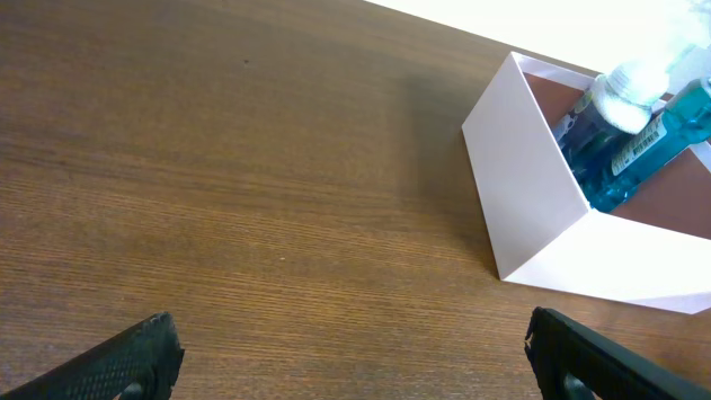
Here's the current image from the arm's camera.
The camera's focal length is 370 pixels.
point x=530, y=268 or point x=481, y=46 in front	point x=530, y=268
point x=67, y=42 z distance from camera (cm)	31.5
farthest of point x=24, y=167 and point x=393, y=131	point x=393, y=131
point x=67, y=42 distance from point x=481, y=46 (cm)	51.8
